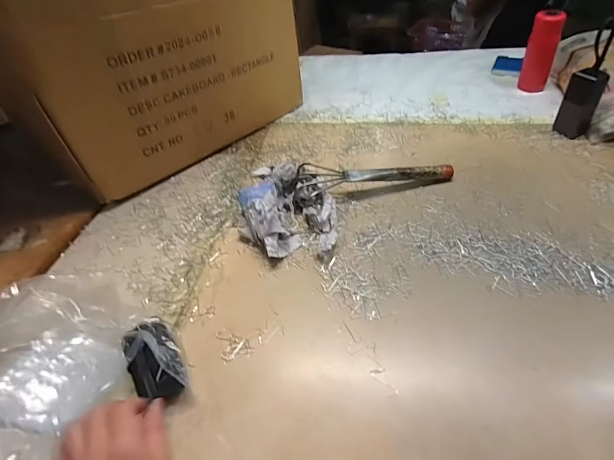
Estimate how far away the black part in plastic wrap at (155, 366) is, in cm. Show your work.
Endpoints: (138, 322), (171, 403)
Real size ≈ 10.4 cm
Size in pixels = √((171 − 138)² + (403 − 322)²) = 87 px
Focal length ≈ 360 px
Distance = focal length × real size / size in pixels = 360 × 10.4 / 87 = 43.0 cm
